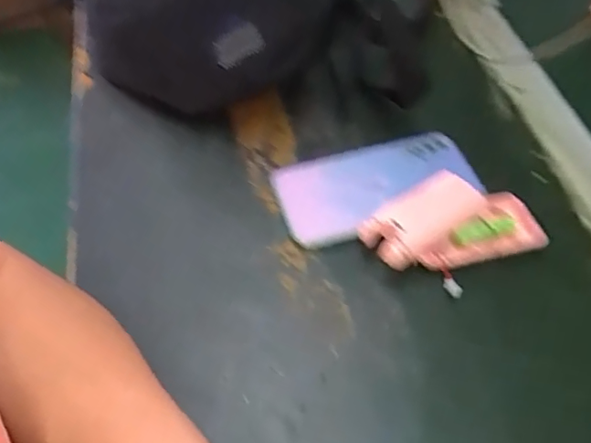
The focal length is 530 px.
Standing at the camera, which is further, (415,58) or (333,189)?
(415,58)

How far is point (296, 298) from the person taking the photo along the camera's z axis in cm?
38.6

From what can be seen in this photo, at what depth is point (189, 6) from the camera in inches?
20.88

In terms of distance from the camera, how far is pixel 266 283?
1.304ft

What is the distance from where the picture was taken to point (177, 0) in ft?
1.732

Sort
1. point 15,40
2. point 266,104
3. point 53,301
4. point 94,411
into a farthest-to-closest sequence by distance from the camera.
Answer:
point 15,40 → point 266,104 → point 53,301 → point 94,411

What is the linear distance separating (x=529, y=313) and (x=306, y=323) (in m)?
0.151

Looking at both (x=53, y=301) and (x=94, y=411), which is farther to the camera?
(x=53, y=301)

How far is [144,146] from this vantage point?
476mm

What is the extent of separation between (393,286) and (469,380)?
0.255 feet

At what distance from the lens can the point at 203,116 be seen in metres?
0.489

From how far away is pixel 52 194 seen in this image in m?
1.701

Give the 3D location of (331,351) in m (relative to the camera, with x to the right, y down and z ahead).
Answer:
(0.024, 0.088, 0.361)

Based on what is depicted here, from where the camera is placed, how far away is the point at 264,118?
19.24 inches

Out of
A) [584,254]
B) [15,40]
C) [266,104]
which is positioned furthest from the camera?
[15,40]

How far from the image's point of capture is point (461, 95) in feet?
1.775

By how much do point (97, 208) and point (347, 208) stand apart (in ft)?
0.675

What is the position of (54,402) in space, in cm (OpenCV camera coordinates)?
(-12.7, 9.5, 27.8)

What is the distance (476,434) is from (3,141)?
5.654ft

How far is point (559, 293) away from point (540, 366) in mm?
53

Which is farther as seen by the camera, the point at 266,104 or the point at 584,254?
the point at 266,104

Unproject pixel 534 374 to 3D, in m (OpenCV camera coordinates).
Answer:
(0.154, 0.098, 0.347)

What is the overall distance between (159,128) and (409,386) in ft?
1.009
